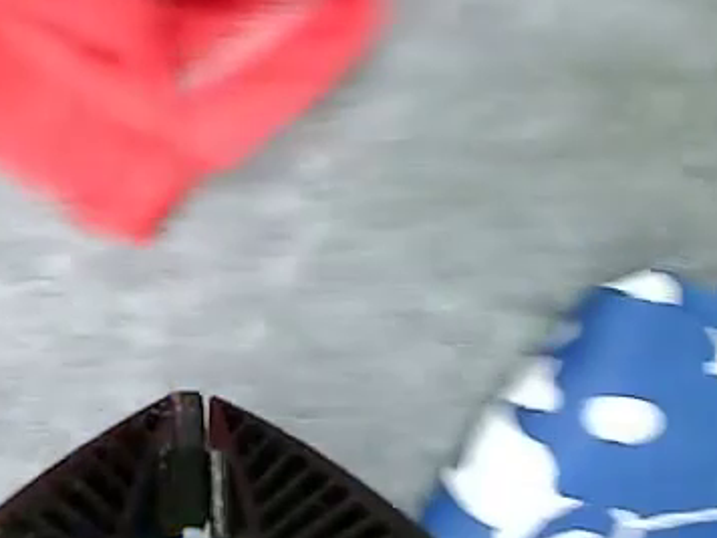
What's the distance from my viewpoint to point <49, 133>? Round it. around 17 centimeters
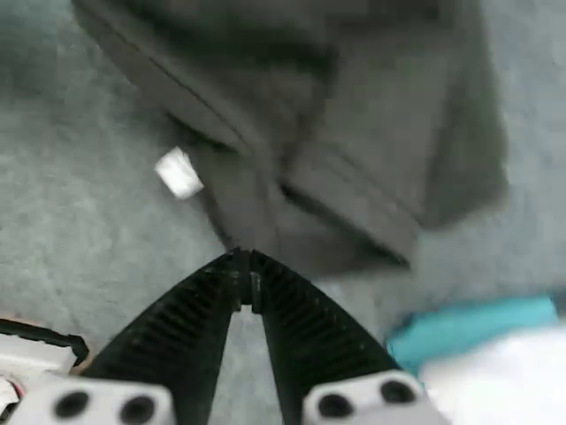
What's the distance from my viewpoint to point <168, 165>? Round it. around 20 centimeters
